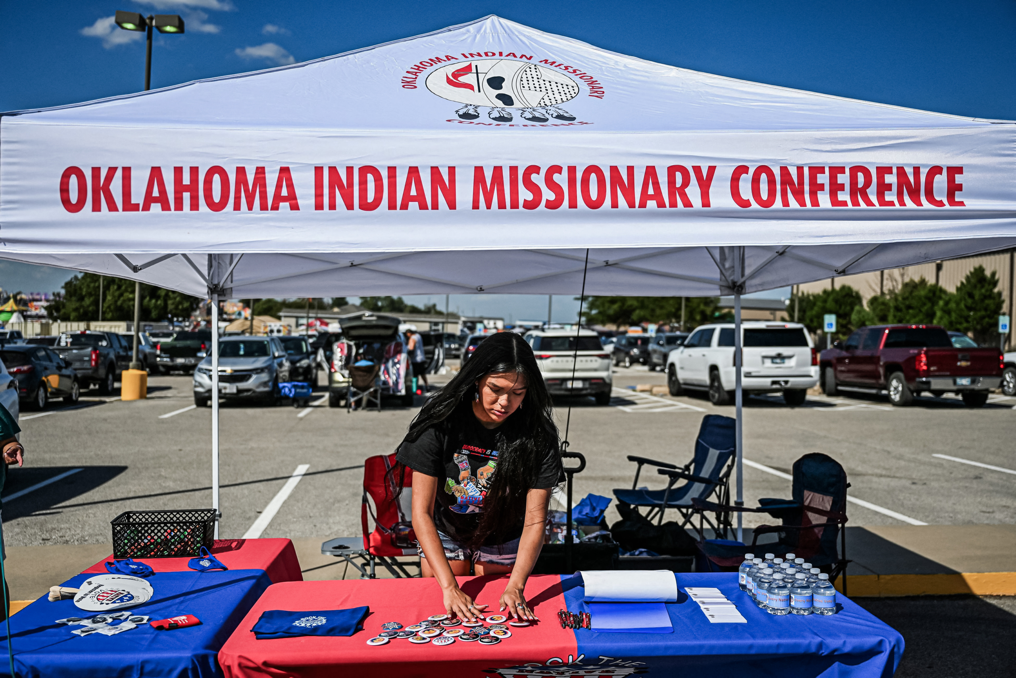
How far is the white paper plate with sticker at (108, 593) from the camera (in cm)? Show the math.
Edge pixels: (74, 597), (153, 589)
True span ≈ 30.3 cm
Span in the image = sqrt((153 - 74)^2 + (597 - 589)^2) = 79 px
Focal length ≈ 710 px
Distance from the camera = focal length * true span / span in the image = 710 * 30.3 / 79 = 272.3 cm
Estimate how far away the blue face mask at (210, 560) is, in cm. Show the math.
Edge pixels: (200, 546), (225, 570)
True span ≈ 15.5 cm
Span in the image = sqrt((225 - 200)^2 + (570 - 546)^2) = 35 px
Distance from the camera = focal length * true span / span in the image = 710 * 15.5 / 35 = 314.4 cm
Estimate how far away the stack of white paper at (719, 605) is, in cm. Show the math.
Edge pixels: (685, 587), (746, 621)
True span ≈ 25.8 cm
Span in the image = sqrt((746 - 685)^2 + (621 - 587)^2) = 70 px
Distance from the camera = focal length * true span / span in the image = 710 * 25.8 / 70 = 261.7 cm
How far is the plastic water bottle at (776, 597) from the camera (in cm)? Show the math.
Edge pixels: (779, 579), (779, 615)
True span ≈ 13.3 cm
Span in the image = 615 - 579 = 36 px
Distance from the camera = focal length * true span / span in the image = 710 * 13.3 / 36 = 262.3 cm
